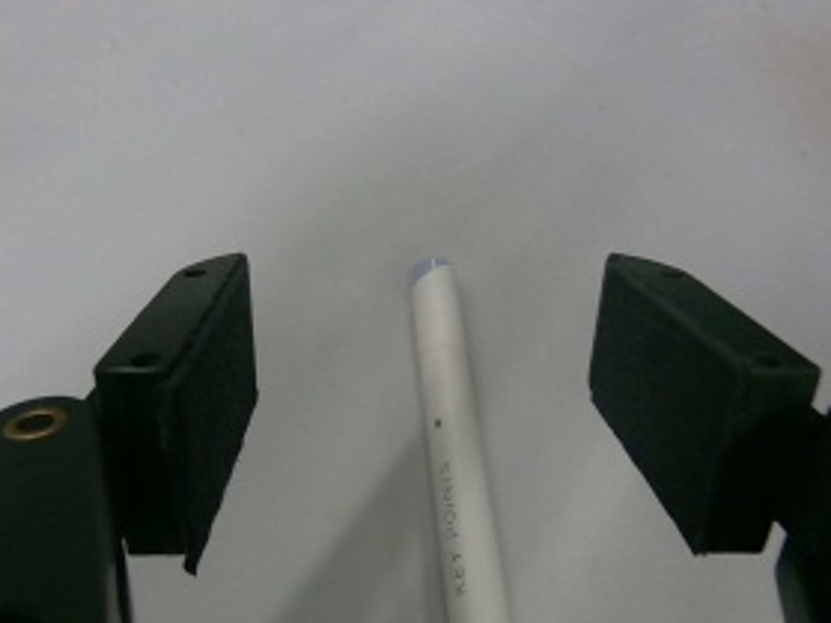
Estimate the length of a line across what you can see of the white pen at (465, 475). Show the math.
Physical size ≈ 1.2 cm
Edges: (433, 480), (486, 472)
Apparent size = sqrt((486 - 433)^2 + (480 - 472)^2) = 54 px
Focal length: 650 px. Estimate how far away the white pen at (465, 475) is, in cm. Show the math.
Distance from the camera = focal length * physical size / apparent size = 650 * 1.2 / 54 = 14.4 cm
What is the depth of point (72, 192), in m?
0.182
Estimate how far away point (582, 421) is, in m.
0.164
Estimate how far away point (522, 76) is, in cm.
23.2
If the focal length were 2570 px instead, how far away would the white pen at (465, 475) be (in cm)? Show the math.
Distance from the camera = focal length * physical size / apparent size = 2570 * 1.2 / 54 = 57.1 cm
